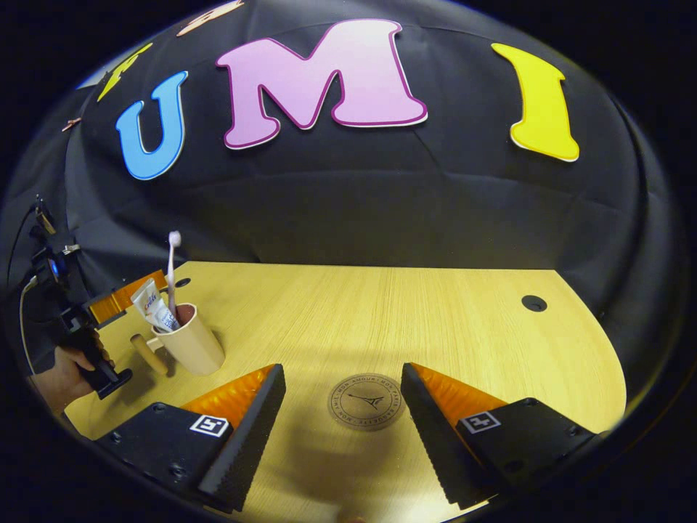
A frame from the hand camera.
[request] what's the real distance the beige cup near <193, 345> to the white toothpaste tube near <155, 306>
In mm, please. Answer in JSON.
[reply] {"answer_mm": 76}
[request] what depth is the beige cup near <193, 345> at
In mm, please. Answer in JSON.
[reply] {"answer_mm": 230}
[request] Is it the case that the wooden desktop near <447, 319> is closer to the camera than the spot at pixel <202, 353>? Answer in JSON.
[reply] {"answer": false}
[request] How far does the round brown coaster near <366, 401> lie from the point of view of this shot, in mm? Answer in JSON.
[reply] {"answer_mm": 221}
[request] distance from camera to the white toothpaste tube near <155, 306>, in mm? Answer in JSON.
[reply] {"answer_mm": 215}
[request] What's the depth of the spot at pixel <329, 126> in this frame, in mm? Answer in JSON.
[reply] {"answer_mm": 330}
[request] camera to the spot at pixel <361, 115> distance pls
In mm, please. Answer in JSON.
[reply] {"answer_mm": 311}
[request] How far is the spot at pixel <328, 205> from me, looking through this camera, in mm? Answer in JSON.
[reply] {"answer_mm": 434}
